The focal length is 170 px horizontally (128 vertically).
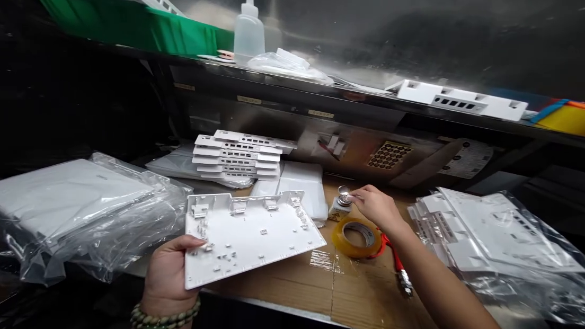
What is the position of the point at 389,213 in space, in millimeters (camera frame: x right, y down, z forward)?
(188, 125, 301)

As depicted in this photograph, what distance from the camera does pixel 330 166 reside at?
2.107 feet

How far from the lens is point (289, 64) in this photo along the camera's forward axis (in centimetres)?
36.1

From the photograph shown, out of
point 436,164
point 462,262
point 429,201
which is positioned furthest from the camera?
point 436,164

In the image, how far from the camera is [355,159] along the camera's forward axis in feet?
1.960

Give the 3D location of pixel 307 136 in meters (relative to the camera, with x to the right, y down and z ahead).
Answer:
(0.058, -0.139, 0.645)

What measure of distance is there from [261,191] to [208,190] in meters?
0.179

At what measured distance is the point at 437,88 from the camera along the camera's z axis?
0.985ft

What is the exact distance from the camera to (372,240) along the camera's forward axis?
392 mm

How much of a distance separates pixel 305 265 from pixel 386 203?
25.6 centimetres

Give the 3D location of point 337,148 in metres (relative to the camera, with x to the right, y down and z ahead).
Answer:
(0.156, -0.073, 0.568)

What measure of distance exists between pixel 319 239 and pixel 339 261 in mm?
128

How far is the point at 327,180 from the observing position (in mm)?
690

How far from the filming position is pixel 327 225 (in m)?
0.444

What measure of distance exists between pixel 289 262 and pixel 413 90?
52.7 cm

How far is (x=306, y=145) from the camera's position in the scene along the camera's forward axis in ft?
2.045

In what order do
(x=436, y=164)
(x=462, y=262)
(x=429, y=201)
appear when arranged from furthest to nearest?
(x=436, y=164), (x=429, y=201), (x=462, y=262)

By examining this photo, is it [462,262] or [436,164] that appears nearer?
[462,262]

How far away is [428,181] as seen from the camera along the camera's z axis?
1.929ft

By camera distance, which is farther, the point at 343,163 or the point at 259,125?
the point at 259,125

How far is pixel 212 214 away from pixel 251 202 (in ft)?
0.244

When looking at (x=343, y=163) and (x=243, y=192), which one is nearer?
(x=243, y=192)

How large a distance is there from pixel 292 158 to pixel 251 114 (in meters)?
0.289
